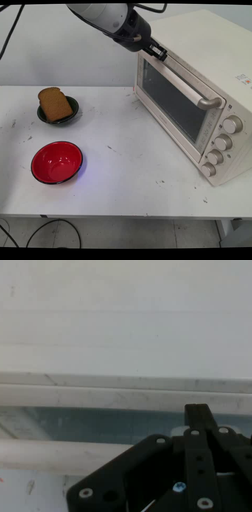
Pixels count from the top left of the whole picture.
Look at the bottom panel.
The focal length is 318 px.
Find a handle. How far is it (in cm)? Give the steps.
Pixel: (42, 451)
Opposite edges: (53, 472), (55, 441)
Size in pixels = √((55 - 53)² + (472 - 441)²) = 31 px
Physical size ≈ 1.9 cm
Depth = focal length × physical size / size in pixels = 318 × 1.9 / 31 = 19.5 cm
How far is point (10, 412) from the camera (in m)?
0.274
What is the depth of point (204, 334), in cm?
21.3
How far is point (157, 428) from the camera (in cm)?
47.7
